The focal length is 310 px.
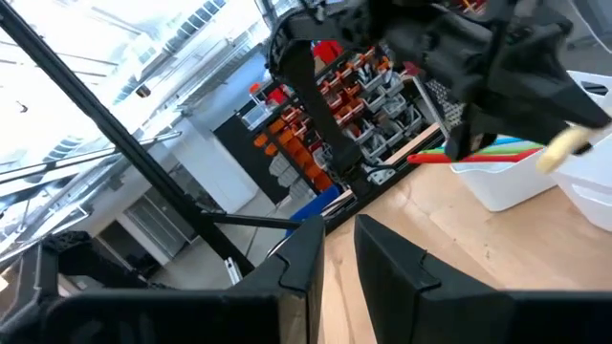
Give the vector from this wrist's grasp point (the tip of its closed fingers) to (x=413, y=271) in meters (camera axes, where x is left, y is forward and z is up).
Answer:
(-0.012, -0.044, -0.002)

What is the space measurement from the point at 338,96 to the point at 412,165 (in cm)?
168.0

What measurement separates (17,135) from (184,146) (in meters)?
1.941

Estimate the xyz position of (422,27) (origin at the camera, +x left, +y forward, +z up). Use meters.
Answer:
(-0.110, 0.293, 0.141)

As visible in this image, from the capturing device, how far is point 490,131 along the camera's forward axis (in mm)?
271

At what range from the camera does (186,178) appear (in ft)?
16.305

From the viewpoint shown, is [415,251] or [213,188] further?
[213,188]

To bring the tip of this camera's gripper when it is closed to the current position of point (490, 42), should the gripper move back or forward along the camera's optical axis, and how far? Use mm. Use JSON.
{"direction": "forward", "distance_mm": 128}

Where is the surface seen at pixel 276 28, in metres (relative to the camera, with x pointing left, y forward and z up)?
(0.049, 0.501, 0.238)

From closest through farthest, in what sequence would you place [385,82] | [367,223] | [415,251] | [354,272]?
[415,251] < [367,223] < [354,272] < [385,82]

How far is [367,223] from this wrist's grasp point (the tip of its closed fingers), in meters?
0.016

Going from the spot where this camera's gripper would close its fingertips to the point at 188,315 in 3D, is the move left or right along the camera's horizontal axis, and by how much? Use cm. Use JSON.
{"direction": "left", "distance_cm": 2.4}

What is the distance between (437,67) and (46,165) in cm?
504.2

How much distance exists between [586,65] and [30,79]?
194.83 inches

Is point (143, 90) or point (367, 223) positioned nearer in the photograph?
point (367, 223)

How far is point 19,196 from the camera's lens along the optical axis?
4153mm

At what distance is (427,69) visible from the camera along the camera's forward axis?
11.62 inches

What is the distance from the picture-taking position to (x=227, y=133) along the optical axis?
4547 millimetres

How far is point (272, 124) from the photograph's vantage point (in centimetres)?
278.1

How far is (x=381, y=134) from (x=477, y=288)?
238.3 centimetres

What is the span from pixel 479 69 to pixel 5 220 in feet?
19.108

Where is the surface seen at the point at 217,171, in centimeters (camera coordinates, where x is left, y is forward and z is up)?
(143.8, 495.9, 4.9)

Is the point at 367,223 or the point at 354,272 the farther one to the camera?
the point at 354,272

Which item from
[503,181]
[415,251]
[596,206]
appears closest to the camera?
[415,251]

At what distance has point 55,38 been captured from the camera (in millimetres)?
2983

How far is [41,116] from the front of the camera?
3.510 meters

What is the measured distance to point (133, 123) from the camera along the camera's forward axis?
14.102 feet
